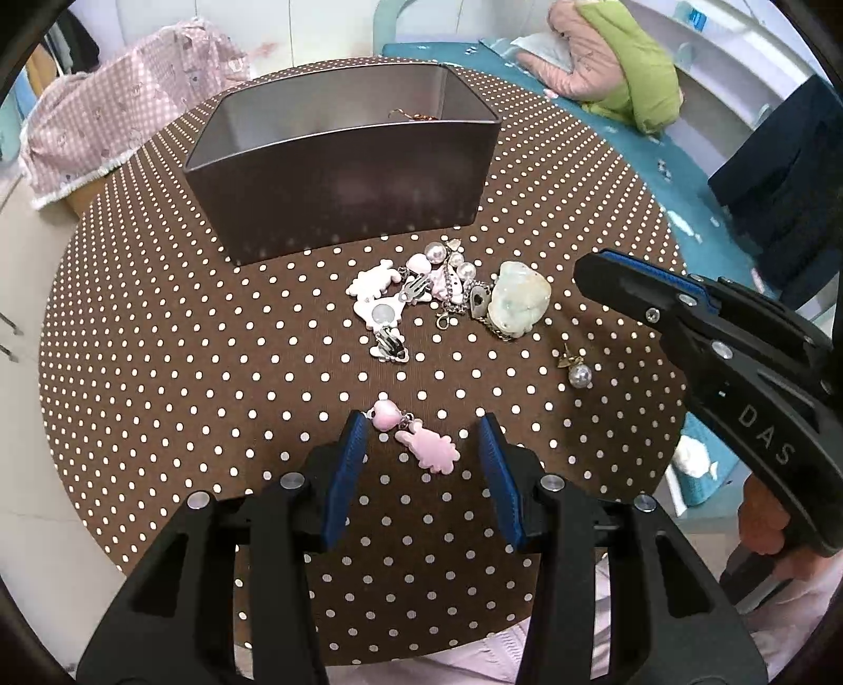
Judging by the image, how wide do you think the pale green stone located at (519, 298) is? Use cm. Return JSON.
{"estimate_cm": 2.7}
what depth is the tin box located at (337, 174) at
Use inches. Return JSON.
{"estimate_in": 5.0}
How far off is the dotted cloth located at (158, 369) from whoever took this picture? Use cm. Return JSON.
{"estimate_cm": 12.8}
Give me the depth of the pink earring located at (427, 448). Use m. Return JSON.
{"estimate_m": 0.125}
